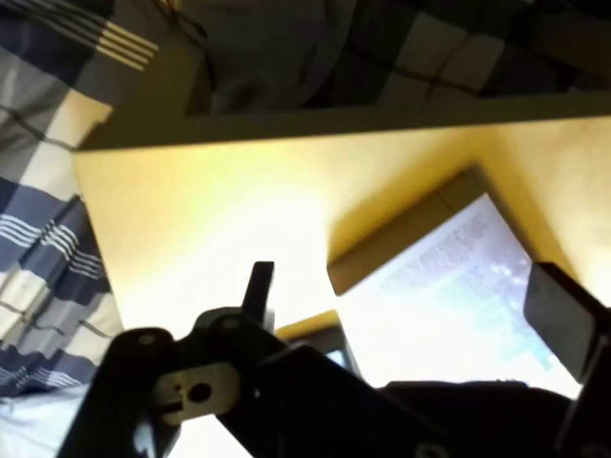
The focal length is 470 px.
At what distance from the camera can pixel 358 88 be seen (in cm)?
64.1

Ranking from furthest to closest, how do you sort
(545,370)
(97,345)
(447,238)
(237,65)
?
(97,345) → (237,65) → (545,370) → (447,238)

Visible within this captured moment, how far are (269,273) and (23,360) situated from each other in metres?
0.898

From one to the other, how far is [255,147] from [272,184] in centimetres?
2.4

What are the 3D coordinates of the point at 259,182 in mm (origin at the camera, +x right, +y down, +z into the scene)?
(-26, -26, 263)

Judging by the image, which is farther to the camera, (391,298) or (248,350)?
(391,298)

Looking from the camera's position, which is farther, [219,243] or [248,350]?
[219,243]

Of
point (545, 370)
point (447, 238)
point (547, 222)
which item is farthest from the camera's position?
point (545, 370)

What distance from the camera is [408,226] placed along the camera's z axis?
0.278 m

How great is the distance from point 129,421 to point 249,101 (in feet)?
1.571

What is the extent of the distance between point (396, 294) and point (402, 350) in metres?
0.047

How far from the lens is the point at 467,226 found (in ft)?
0.877

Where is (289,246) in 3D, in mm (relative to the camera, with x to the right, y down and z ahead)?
(-10, 11, 289)

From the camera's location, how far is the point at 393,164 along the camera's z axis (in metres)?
0.268

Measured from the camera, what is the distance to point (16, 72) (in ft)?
1.904

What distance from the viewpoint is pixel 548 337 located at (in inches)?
5.70

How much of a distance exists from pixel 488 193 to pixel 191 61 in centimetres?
29.0

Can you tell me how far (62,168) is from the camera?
2.158 ft

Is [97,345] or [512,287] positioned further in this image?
[97,345]

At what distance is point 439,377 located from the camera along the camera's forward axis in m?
0.321

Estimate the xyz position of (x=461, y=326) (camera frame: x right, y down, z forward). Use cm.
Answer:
(10.1, 6.3, 30.1)

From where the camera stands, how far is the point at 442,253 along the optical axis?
0.272 metres

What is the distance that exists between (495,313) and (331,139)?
0.155 m
